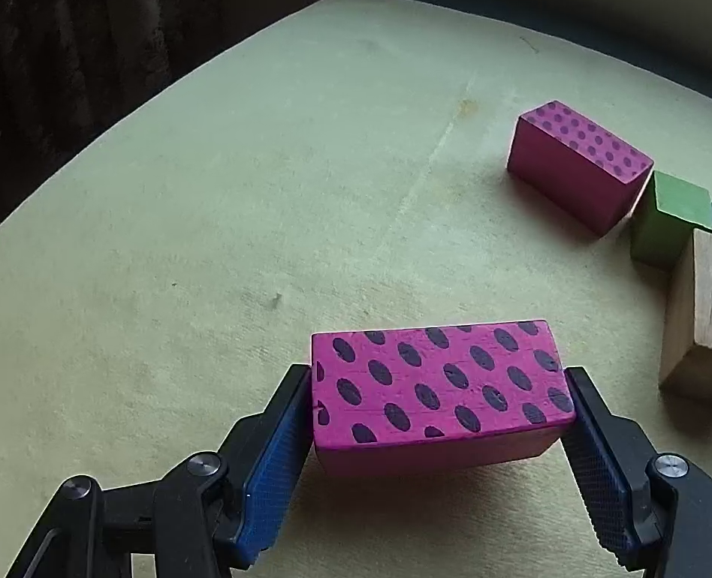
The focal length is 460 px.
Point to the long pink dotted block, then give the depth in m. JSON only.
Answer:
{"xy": [438, 392], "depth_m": 0.097}

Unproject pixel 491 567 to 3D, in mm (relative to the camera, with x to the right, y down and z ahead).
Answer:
(33, 77, 106)

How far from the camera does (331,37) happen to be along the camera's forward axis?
299mm

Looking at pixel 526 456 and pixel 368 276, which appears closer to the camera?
pixel 526 456

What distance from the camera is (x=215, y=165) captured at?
21.0 centimetres

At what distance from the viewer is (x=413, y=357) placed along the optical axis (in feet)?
0.337

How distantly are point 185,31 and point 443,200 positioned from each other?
52.5 cm

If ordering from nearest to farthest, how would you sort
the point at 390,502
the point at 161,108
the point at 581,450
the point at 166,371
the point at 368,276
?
the point at 581,450, the point at 390,502, the point at 166,371, the point at 368,276, the point at 161,108

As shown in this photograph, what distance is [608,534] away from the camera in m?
0.068

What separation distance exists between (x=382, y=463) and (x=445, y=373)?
25 mm

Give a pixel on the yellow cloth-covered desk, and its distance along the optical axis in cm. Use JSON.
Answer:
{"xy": [208, 232], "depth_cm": 18.3}

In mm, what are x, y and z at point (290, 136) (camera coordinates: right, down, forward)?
(-35, -76, 223)

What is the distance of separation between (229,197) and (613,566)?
0.199 meters

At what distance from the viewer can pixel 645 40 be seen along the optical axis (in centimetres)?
33.3

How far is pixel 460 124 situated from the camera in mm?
228

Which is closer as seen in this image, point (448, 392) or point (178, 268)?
point (448, 392)

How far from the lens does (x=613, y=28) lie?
343mm

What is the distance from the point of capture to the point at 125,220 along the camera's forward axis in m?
0.189

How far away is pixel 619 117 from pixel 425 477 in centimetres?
24.3
